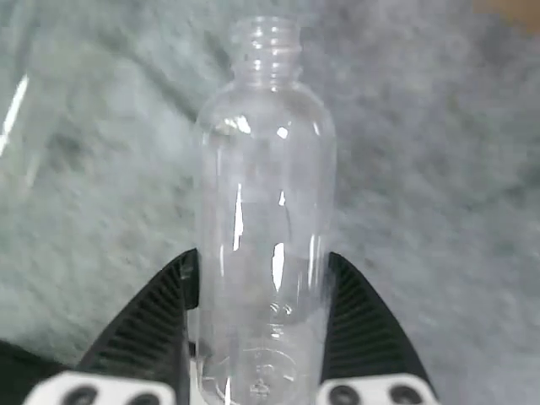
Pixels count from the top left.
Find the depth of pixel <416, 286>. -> 19.3 centimetres.
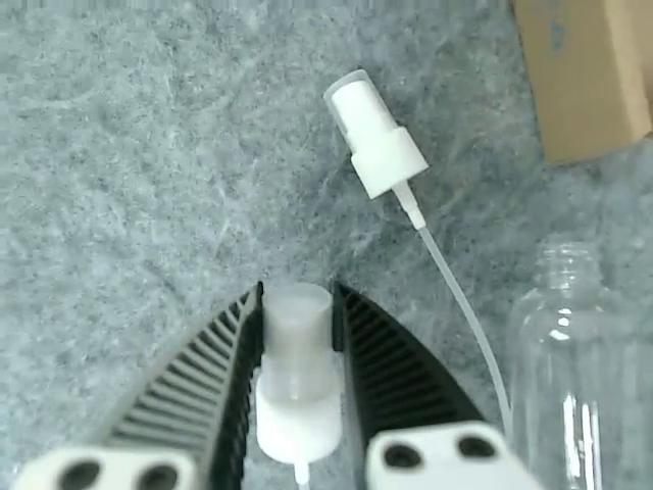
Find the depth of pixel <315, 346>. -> 12.6 centimetres.
